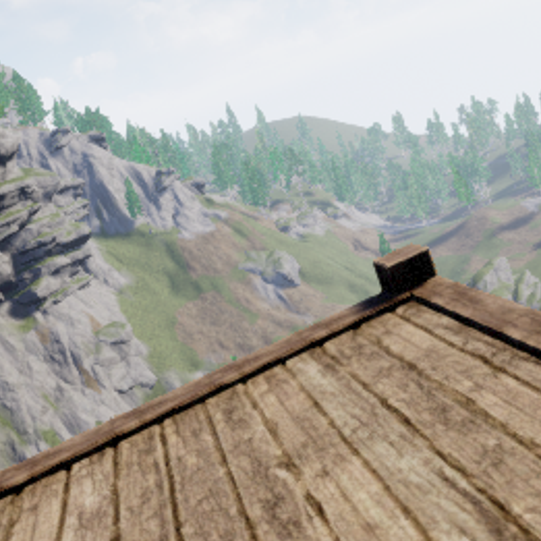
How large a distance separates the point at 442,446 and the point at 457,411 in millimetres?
231

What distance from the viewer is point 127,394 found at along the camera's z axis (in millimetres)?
86409

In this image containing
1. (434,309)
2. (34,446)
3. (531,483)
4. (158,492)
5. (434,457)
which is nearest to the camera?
(531,483)

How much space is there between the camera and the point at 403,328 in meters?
3.96

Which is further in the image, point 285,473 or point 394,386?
point 394,386

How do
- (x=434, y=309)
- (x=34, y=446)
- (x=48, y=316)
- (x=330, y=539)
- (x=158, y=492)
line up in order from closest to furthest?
(x=330, y=539) < (x=158, y=492) < (x=434, y=309) < (x=34, y=446) < (x=48, y=316)

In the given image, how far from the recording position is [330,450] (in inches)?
120

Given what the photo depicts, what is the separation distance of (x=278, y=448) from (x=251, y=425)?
33cm

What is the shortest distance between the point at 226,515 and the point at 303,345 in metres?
1.42

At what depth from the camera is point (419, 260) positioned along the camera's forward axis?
435cm

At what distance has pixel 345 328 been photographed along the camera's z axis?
4.24 meters

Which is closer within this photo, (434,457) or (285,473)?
(434,457)

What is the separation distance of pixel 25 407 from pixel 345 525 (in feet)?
270

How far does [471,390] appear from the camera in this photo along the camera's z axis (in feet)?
9.90

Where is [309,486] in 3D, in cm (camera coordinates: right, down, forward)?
(18, 80, 287)

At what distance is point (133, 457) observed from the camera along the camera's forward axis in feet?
12.5

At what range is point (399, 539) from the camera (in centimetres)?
237

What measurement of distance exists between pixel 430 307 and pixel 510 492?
5.93 feet

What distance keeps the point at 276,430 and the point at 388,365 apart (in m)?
0.65

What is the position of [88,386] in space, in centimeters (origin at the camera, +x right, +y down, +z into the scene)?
(-2007, 1198, 8396)

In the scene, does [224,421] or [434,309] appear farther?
[434,309]

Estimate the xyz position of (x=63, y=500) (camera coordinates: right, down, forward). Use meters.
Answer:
(-0.96, 1.05, 3.70)

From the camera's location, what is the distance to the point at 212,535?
2841 millimetres
